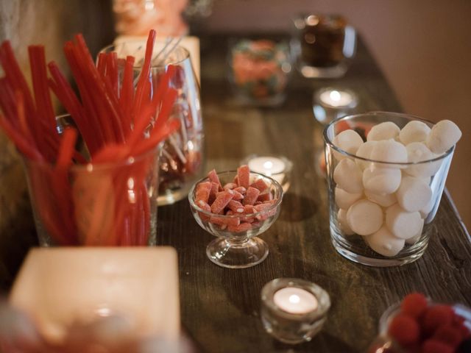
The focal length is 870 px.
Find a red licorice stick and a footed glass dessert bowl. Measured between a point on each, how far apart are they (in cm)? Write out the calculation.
Red licorice stick: pixel (43, 101), depth ~ 73.2 cm
Footed glass dessert bowl: pixel (236, 215), depth ~ 77.6 cm
Difference across the image ~ 18.9 cm
Depth difference = 77.6 - 73.2 = 4.4 cm
Total distance = sqrt(difference across the image**2 + depth difference**2) = sqrt(18.9**2 + 4.4**2) = 19.4 cm
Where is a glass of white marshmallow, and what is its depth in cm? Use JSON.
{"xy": [385, 184], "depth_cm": 74.5}
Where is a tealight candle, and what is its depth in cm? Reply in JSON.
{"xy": [294, 309], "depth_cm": 70.9}
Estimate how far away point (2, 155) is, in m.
0.81
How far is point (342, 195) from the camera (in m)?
0.79
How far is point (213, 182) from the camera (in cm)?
81.5
